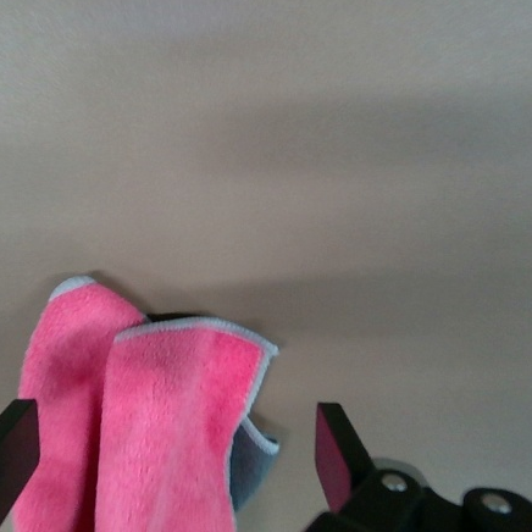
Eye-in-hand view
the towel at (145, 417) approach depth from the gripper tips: 4.6 centimeters
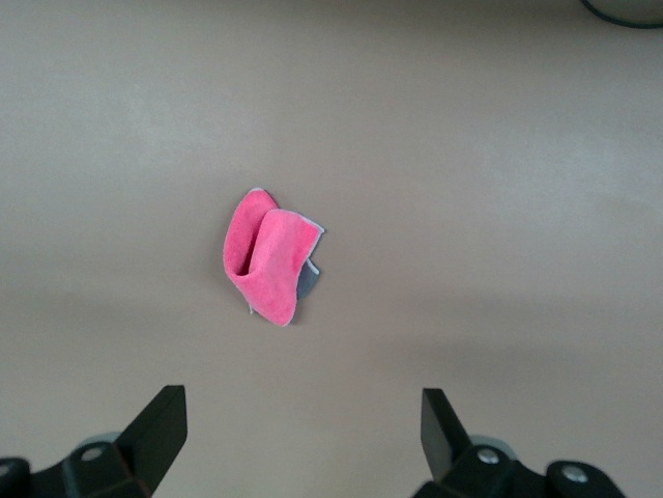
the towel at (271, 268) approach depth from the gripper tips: 35.6 centimeters
